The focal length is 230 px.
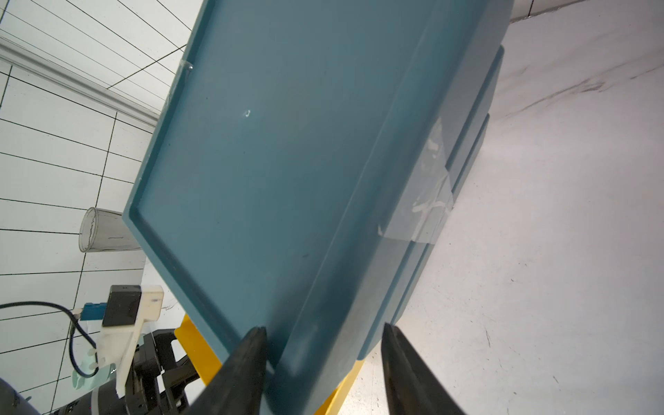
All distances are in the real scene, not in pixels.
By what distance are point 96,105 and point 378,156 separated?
2.611 feet

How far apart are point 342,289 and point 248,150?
0.09m

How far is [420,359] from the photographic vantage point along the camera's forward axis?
0.07 meters

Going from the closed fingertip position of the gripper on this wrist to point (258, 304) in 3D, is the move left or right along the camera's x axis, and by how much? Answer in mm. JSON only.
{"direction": "left", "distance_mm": 31}

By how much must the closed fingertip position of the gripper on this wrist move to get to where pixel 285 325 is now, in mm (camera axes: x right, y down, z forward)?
(-17, -4, 4)

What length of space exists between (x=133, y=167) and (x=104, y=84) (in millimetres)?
197

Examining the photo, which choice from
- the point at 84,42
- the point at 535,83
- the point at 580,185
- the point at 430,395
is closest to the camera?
the point at 430,395

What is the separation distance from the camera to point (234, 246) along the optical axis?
0.400 ft

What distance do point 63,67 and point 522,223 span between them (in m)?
0.85

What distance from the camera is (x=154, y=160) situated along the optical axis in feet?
0.58

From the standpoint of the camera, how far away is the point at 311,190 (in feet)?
0.33

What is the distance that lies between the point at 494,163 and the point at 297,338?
10.96 inches

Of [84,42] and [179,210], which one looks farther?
[84,42]

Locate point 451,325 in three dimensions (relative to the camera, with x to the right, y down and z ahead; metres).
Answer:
(0.138, 0.119, 0.251)

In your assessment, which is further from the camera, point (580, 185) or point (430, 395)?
point (580, 185)

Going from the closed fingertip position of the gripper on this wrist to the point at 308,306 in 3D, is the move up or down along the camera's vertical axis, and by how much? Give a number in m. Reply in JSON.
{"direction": "up", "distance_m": 0.018}

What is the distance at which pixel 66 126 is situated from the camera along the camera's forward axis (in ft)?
1.75

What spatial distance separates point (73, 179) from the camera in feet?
1.79

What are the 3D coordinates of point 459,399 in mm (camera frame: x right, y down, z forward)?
(139, 182, 236)

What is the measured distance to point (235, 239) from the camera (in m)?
0.12

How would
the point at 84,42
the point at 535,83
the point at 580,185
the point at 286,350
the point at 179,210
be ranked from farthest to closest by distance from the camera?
the point at 84,42 → the point at 535,83 → the point at 580,185 → the point at 179,210 → the point at 286,350

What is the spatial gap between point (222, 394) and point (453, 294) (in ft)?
0.85

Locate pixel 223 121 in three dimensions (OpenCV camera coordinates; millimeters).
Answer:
(-61, -49, 141)

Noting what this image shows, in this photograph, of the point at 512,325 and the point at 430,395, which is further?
the point at 512,325

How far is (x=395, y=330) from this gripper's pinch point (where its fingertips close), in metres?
0.03

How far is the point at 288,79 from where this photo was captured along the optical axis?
115 millimetres

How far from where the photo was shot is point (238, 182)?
0.13 metres
